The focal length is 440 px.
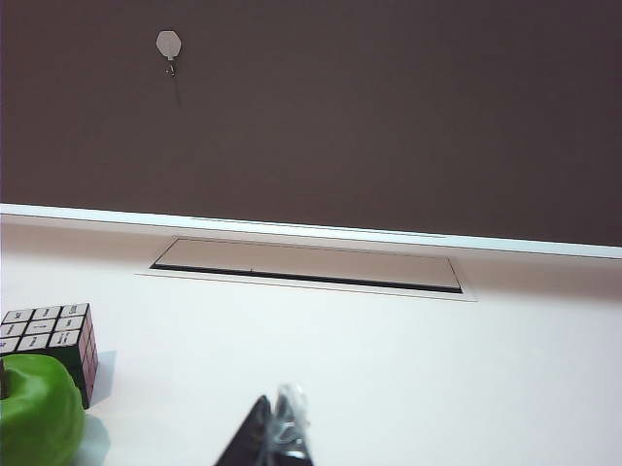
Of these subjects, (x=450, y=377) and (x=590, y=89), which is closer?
(x=450, y=377)

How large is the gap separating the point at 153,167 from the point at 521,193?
49.9 centimetres

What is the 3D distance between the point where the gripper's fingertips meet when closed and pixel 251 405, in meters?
0.261

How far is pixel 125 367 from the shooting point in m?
0.369

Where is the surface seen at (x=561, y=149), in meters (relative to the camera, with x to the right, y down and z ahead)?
(0.308, -0.103, 0.561)

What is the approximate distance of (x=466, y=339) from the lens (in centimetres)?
42.6

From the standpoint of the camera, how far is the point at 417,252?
1.982 feet

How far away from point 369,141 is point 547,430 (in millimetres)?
377

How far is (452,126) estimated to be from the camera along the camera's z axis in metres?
0.560

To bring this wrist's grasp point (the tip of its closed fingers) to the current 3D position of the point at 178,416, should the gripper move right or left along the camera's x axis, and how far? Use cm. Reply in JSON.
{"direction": "left", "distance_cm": 9.2}

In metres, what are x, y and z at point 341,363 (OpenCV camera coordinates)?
(0.022, 0.115, 0.384)

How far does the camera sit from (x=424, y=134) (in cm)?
56.6

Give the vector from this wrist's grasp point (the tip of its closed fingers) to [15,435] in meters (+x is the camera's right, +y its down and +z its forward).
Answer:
(-0.149, 0.070, 0.134)

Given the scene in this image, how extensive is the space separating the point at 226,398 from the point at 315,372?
75 mm

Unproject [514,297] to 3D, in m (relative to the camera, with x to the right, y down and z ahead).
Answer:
(0.225, 0.075, 0.504)

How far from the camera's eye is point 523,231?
2.001 feet

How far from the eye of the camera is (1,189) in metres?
0.643

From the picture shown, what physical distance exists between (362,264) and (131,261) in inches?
11.36

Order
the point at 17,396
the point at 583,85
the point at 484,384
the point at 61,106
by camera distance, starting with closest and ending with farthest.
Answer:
1. the point at 17,396
2. the point at 484,384
3. the point at 583,85
4. the point at 61,106

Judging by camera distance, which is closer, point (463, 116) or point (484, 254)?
point (463, 116)

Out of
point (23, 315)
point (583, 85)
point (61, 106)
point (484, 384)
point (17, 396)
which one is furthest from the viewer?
point (61, 106)

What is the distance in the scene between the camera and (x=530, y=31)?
509mm

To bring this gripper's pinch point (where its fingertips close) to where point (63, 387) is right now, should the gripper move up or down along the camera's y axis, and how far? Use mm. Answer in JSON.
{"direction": "down", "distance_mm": 54}

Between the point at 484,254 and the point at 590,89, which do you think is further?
the point at 484,254

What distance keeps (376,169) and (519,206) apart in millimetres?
198

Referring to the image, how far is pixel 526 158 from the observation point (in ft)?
1.865

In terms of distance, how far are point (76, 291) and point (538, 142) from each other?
22.51 inches
